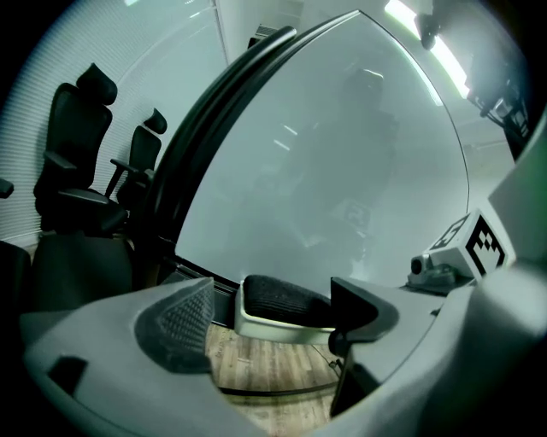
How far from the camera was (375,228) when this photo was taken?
5.70 inches

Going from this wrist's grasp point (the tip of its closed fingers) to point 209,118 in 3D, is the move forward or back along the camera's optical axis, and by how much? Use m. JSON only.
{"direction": "back", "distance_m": 0.023}

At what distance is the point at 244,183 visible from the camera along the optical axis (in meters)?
0.110

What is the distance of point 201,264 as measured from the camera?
0.389 ft

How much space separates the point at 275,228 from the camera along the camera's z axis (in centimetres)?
12.3

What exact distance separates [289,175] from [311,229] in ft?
0.192

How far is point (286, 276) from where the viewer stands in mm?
137

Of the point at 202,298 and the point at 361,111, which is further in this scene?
the point at 361,111

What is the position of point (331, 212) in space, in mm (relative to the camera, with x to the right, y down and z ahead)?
(62, -6, 129)

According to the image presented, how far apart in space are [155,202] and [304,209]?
0.137 metres

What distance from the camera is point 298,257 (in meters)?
0.135

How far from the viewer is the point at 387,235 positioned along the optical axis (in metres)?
0.152

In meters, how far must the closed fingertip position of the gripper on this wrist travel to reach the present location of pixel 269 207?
0.065

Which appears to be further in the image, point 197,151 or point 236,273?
point 236,273

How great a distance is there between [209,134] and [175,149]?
0.032 m

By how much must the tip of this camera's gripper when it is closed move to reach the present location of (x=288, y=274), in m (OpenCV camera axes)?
(0.010, 0.010, 0.027)

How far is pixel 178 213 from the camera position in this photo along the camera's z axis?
0.102 meters

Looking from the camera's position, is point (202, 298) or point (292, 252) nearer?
point (202, 298)

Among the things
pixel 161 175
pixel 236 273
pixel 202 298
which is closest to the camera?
pixel 202 298

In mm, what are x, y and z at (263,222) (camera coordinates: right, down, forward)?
(-9, 4, 120)

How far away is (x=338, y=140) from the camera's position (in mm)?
112

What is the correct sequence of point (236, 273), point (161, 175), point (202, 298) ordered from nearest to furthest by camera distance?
point (202, 298)
point (161, 175)
point (236, 273)

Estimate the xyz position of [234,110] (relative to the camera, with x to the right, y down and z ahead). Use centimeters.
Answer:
(-3.4, -9.8, 9.4)

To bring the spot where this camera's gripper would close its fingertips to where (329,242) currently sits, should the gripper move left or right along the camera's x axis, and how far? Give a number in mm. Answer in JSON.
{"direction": "right", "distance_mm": 56}

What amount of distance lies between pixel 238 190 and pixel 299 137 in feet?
0.246

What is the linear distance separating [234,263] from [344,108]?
0.203 metres

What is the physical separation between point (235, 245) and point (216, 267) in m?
0.033
